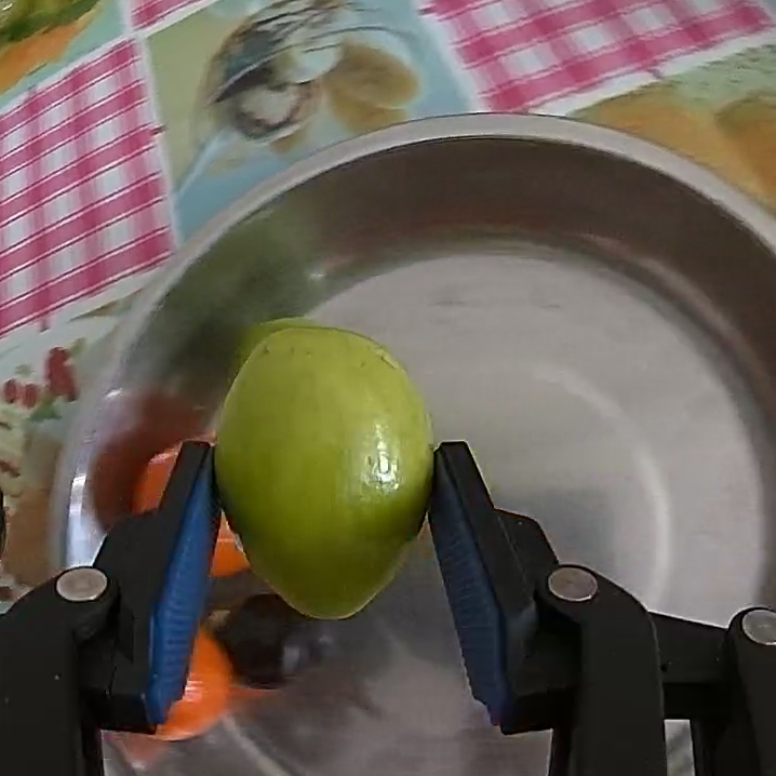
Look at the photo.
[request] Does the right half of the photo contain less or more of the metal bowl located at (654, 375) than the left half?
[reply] more
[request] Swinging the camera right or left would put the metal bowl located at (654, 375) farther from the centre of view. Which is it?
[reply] left
